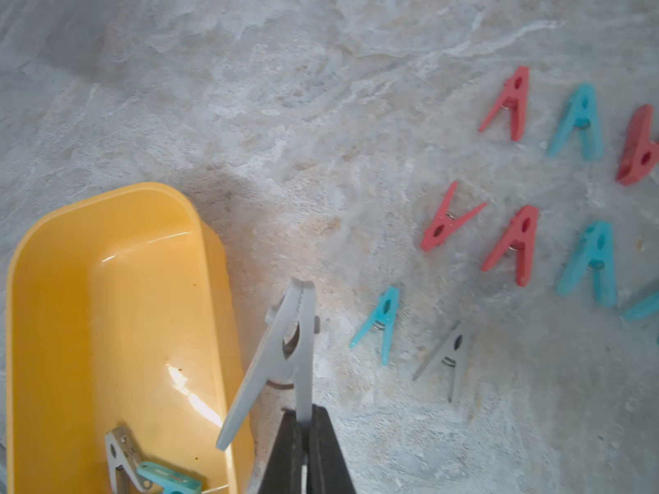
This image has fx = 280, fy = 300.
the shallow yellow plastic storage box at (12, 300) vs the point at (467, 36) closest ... The shallow yellow plastic storage box at (12, 300).
